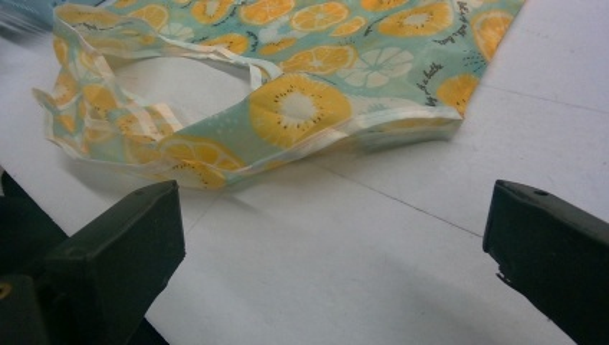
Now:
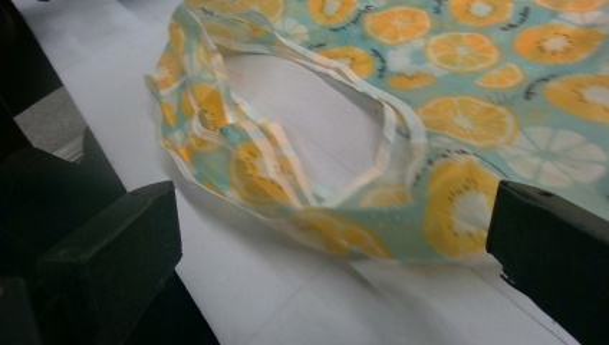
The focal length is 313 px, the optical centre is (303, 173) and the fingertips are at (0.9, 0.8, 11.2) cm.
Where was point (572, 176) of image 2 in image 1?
[389, 75]
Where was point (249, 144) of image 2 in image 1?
[127, 115]
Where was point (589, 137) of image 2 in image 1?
[403, 47]
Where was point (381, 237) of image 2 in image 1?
[224, 144]
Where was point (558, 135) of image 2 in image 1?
[383, 52]
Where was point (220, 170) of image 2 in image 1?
[117, 154]
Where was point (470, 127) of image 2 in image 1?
[320, 65]
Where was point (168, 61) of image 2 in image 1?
[65, 80]
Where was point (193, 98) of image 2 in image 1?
[86, 101]
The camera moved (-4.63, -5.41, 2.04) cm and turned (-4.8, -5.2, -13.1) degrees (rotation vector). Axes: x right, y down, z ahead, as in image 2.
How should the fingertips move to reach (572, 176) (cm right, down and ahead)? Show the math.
Match in image 1: (389, 75)
Lens distortion: small
Corrected for the turn = (389, 75) rotated by (4.8, 5.2, 13.1) degrees = (448, 69)
Disparity in x = 448 − 572 = -124 px
Pixels from centre = 448 − 303 = 145 px
Depth = (focal length × move right − pixels from centre × move ahead) ÷ disparity = (313 × (-4.63) − 145 × 2.04) ÷ (-124) = (-1449.19 − 295.8) ÷ (-124) = -1744.99 ÷ (-124) = 14.1 cm
Right of the camera ≈ 12.3 cm
Down from the camera ≈ 0.1 cm
Offset = (right, down, depth) − fingertips = (12.3, 0.1, 14.1) − (0.9, 0.8, 11.2) = (11.4, -0.7, 2.9) cm
Would closing now pinch that exact spot? no
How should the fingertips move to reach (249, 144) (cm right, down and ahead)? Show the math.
Match in image 1: (127, 115)
Lens distortion: small
Corrected for the turn = (127, 115) rotated by (4.8, 5.2, 13.1) degrees = (179, 56)
Disparity in y = 56 − 144 = -88 px
Pixels from centre = 56 − 173 = -117 px
Depth = (focal length × move down − pixels from centre × move ahead) ÷ disparity = (313 × (-5.41) − (-117) × 2.04) ÷ (-88) = (-1693.33 − (-238.68)) ÷ (-88) = -1454.65 ÷ (-88) = 16.5 cm
Right of the camera = (x − centre x) × depth ÷ focal length = (249 − 303) × 16.5 ÷ 313 = -2.8 cm
Down from the camera = (y − centre y) × depth ÷ focal length = (144 − 173) × 16.5 ÷ 313 = -1.5 cm
Offset = (right, down, depth) − fingertips = (-2.8, -1.5, 16.5) − (0.9, 0.8, 11.2) = (-3.7, -2.3, 5.3) cm
Would closing now pinch that exact spot? no
